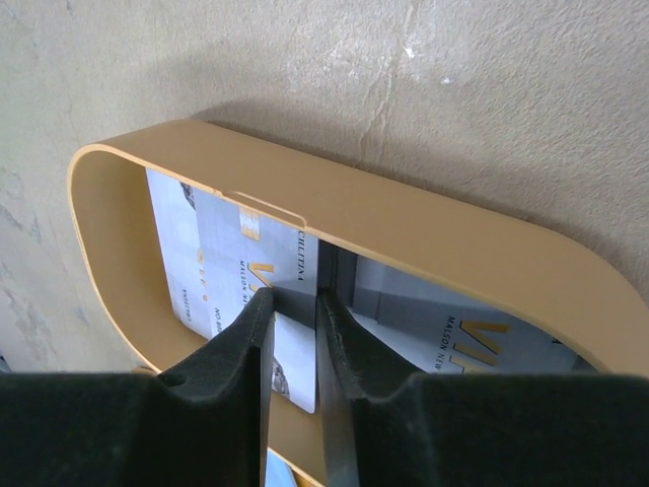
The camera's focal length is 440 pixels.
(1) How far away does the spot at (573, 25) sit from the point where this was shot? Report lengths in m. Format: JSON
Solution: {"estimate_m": 0.094}
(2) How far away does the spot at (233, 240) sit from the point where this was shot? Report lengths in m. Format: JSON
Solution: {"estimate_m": 0.148}
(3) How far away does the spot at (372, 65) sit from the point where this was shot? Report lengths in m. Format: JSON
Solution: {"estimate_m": 0.120}
